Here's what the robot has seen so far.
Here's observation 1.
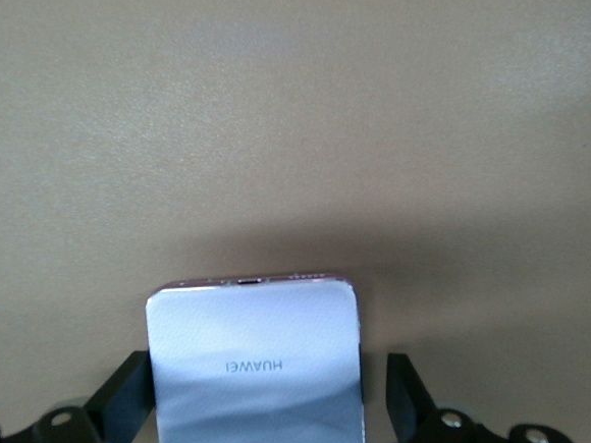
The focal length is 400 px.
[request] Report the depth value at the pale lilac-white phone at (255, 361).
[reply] ~13.5 cm.
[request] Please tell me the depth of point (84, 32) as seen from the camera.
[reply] ~14.8 cm.
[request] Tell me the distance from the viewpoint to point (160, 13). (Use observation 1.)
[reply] ~14.8 cm.
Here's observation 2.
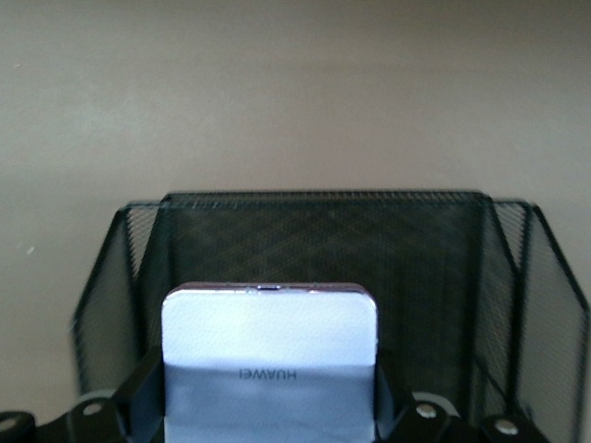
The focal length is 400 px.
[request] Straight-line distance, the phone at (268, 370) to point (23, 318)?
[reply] ~27.0 cm.
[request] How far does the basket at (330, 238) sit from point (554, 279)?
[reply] ~14.7 cm.
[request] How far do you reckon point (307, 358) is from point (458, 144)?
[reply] ~21.9 cm.
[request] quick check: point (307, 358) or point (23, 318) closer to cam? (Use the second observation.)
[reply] Point (307, 358).
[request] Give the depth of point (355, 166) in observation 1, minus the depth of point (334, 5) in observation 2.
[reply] -12.7 cm.
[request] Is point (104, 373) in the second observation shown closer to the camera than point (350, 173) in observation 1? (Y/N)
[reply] N.
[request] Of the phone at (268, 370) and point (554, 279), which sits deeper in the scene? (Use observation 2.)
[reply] Point (554, 279).
